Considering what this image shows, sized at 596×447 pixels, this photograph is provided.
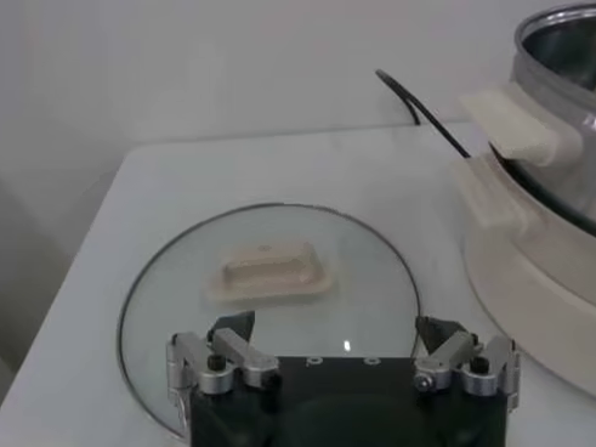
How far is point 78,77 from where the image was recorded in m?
0.541

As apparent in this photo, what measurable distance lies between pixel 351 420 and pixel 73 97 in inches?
23.09

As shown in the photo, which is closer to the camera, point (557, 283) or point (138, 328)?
point (557, 283)

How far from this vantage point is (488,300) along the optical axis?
0.343 m

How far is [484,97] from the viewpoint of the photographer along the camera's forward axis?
0.258 m

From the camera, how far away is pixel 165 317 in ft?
1.215

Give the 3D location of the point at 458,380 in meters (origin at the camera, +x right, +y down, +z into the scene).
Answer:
(0.061, 0.060, 0.149)

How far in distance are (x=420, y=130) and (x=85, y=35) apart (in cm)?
47.5

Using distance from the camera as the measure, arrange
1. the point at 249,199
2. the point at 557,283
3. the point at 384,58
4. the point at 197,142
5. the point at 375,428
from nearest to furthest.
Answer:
the point at 375,428 → the point at 557,283 → the point at 249,199 → the point at 384,58 → the point at 197,142

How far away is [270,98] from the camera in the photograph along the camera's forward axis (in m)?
0.580

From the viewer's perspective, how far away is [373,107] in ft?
1.965

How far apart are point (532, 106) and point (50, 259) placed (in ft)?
2.531

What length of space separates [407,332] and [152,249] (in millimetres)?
280

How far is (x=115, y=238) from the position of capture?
0.459 m

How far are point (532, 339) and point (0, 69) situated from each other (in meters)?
0.676

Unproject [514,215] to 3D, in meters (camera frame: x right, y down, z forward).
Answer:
(0.143, -0.005, 0.257)

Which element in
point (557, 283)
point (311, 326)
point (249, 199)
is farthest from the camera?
point (249, 199)

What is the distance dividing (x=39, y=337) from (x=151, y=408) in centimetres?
14.0

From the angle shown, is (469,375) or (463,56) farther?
(463,56)

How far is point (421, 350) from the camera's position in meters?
0.332

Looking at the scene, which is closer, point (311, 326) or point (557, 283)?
point (557, 283)

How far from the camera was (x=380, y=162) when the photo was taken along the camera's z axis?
0.545m

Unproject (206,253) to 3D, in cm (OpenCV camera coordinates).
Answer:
(-9.6, 3.2, 42.8)
